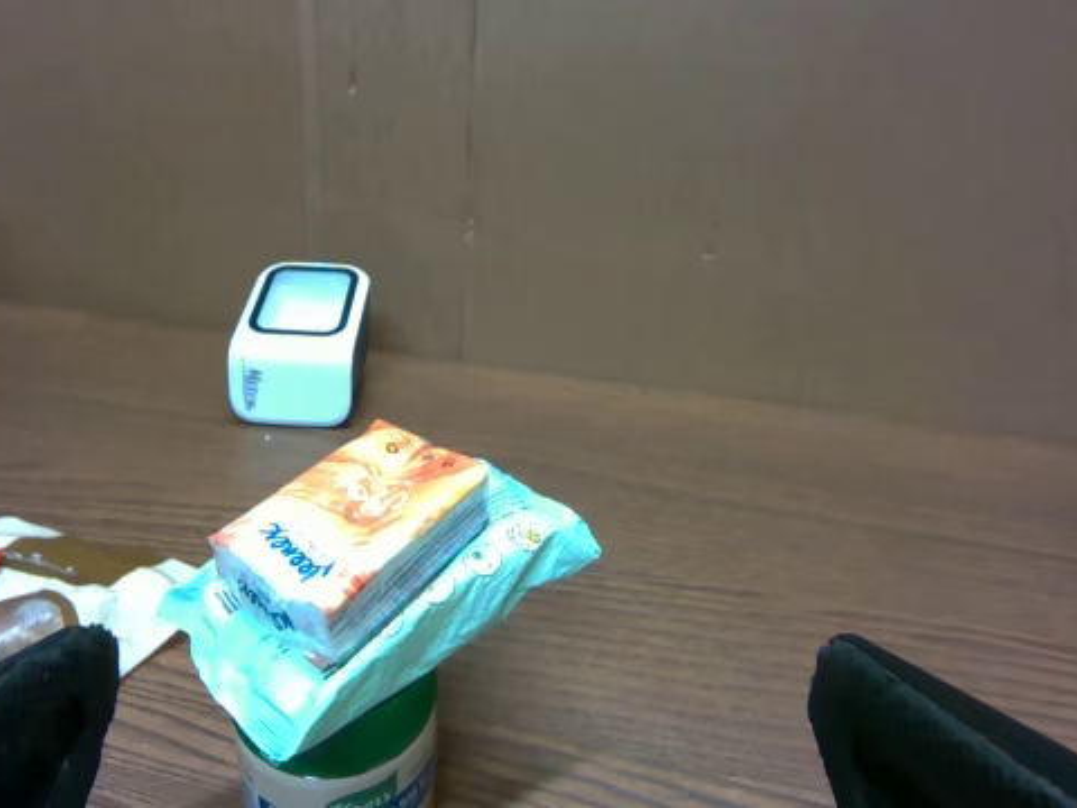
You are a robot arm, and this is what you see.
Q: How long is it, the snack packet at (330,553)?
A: 3.0 inches
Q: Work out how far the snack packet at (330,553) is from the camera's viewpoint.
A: 8.0 inches
